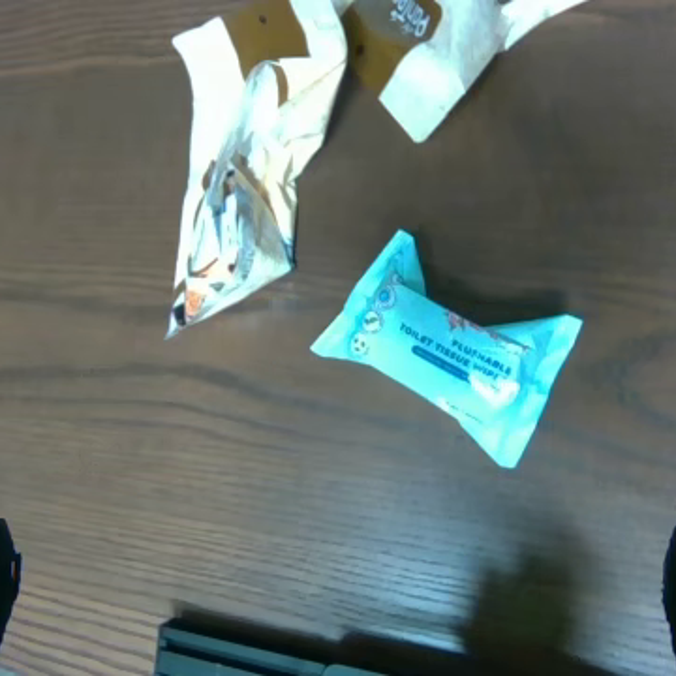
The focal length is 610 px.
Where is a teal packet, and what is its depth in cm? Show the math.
Position in the image: (479, 368)
Opposite edges: (356, 281), (546, 396)
Size in the image = sqrt((546 - 356)^2 + (396 - 281)^2) = 222 px
Physical size: about 11.7 cm
Distance from the camera = focal length * physical size / size in the image = 610 * 11.7 / 222 = 32.1 cm
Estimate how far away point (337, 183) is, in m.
0.398
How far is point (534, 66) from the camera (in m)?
0.372
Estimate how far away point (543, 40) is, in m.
0.373
